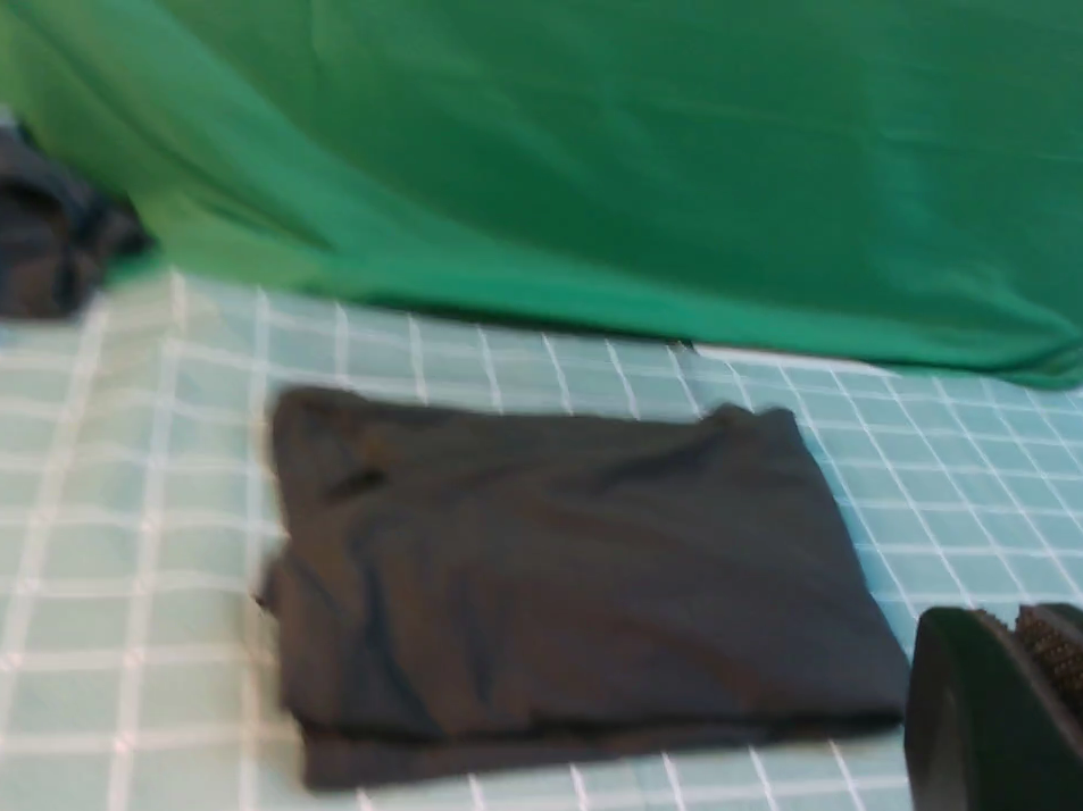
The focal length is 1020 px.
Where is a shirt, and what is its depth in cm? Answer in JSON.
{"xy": [559, 579], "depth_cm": 50.8}
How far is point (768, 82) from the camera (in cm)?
67.8
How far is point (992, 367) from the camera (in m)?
0.883
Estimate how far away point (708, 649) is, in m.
0.504
